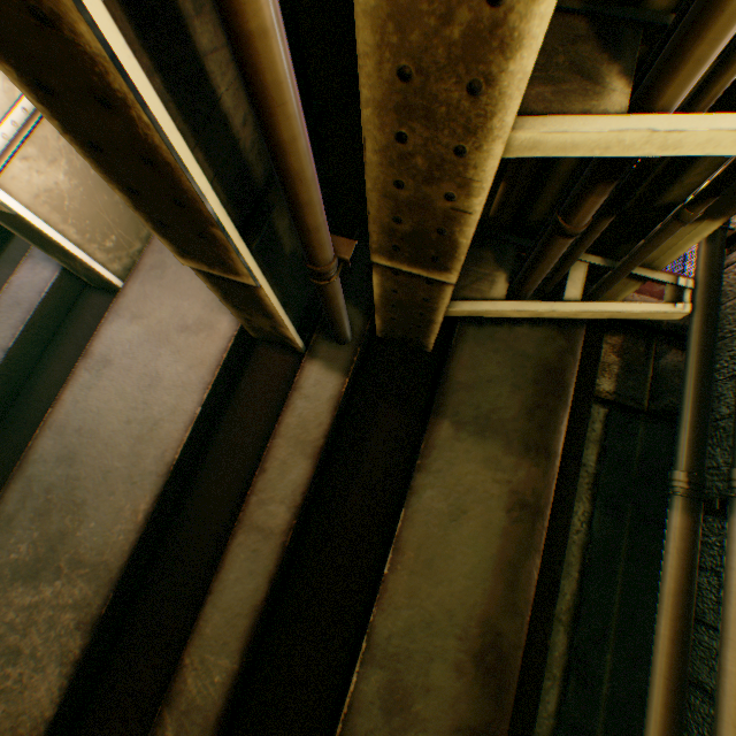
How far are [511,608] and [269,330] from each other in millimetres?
3463

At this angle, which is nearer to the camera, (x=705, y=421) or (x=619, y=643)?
(x=705, y=421)

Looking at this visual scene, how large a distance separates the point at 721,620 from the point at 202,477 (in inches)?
169

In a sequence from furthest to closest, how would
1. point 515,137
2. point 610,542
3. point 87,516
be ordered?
point 610,542 > point 87,516 > point 515,137

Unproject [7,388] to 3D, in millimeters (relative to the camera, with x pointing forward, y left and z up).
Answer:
(4191, 4106, -229)

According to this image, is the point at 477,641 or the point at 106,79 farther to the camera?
the point at 477,641

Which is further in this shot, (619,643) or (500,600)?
(619,643)

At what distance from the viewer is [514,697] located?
3.40 meters

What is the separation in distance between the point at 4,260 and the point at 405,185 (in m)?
5.84

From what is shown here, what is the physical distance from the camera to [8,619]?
10.9ft

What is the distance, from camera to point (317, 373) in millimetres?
3865

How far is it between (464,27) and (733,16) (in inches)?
41.5

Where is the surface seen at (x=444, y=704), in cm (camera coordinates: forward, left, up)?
(299, -62, -274)

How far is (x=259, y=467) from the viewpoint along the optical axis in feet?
11.8

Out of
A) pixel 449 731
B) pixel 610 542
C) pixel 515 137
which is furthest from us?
pixel 610 542

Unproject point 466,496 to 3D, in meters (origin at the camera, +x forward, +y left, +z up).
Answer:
(3.45, -0.92, -1.20)

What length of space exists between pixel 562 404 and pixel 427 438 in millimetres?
1439

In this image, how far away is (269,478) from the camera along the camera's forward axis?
357 centimetres

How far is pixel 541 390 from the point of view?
12.2 ft

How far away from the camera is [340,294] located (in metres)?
3.02

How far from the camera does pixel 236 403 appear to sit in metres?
4.19

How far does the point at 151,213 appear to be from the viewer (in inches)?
89.3

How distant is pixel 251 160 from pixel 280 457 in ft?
8.37
